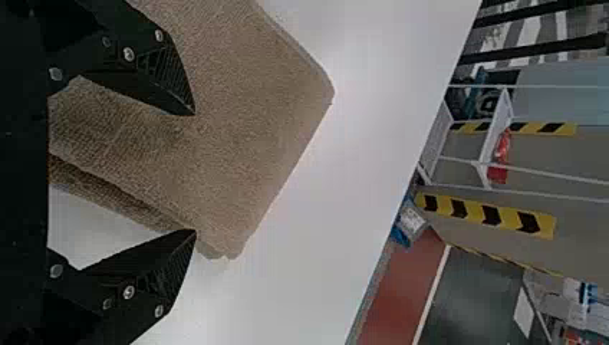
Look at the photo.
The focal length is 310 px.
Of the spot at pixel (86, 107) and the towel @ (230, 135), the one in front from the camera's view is the spot at pixel (86, 107).
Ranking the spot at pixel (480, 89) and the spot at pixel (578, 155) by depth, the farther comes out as the spot at pixel (480, 89).
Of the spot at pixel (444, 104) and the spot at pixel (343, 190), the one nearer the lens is the spot at pixel (343, 190).
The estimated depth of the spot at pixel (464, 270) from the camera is 3.14 metres.
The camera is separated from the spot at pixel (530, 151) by 1.92 metres.
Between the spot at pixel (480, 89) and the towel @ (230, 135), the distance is 2.59 metres.
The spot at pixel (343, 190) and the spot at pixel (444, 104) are 2.08 metres apart.
